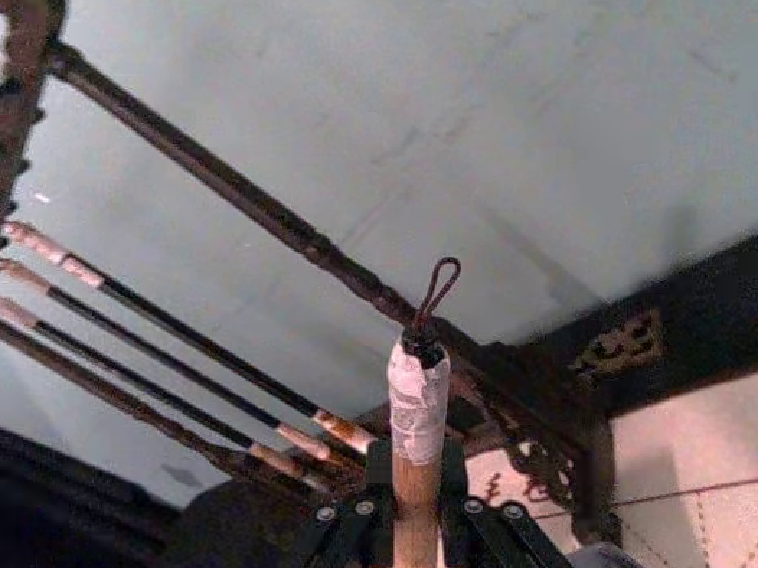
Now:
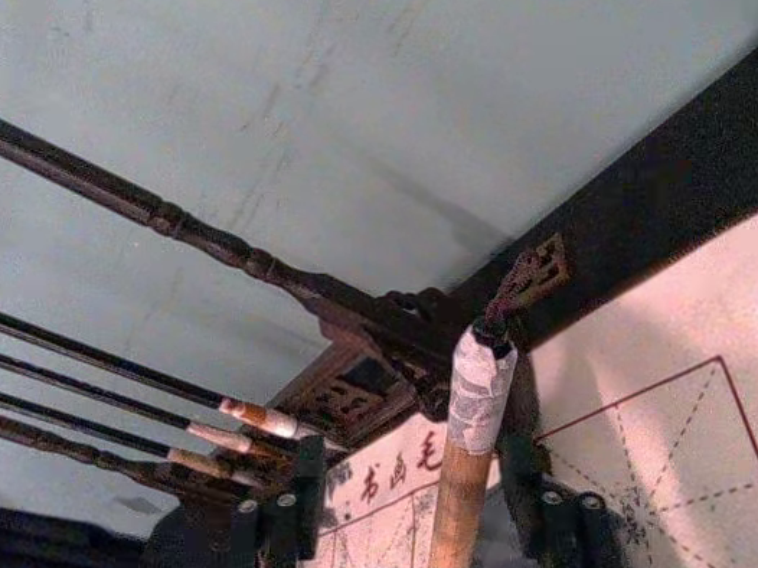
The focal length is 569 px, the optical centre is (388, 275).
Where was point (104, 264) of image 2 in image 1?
[214, 257]
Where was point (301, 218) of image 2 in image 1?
[407, 249]
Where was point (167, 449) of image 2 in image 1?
[251, 441]
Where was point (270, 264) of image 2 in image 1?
[397, 302]
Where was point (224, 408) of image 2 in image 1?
[317, 418]
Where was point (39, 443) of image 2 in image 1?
[136, 412]
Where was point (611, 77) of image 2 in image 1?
[740, 172]
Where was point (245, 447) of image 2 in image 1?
[324, 455]
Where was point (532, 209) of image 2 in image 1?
[631, 279]
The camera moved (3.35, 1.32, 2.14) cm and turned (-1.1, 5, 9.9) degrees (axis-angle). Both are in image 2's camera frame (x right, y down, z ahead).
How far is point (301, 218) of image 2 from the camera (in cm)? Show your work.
Same point in image 1: (407, 249)
Lens distortion: small
Without the rotation = (407, 249) rotated by (1.1, -5, -9.9) degrees = (352, 239)
Disparity in x = 352 − 301 = 51 px
Pixels from centre = 352 − 388 = -36 px
Depth = (focal length × move right − pixels from centre × move ahead) ÷ disparity = (569 × 3.35 − (-36) × 2.14) ÷ 51 = (1906.15 − (-77.04)) ÷ 51 = 1983.19 ÷ 51 = 38.9 cm
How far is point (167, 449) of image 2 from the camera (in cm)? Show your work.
Same point in image 1: (251, 441)
Lens distortion: small
Without the rotation = (251, 441) rotated by (1.1, -5, -9.9) degrees = (229, 459)
Disparity in x = 229 − 167 = 62 px
Pixels from centre = 229 − 388 = -159 px
Depth = (focal length × move right − pixels from centre × move ahead) ÷ disparity = (569 × 3.35 − (-159) × 2.14) ÷ 62 = (1906.15 − (-340.26)) ÷ 62 = 2246.41 ÷ 62 = 36.2 cm
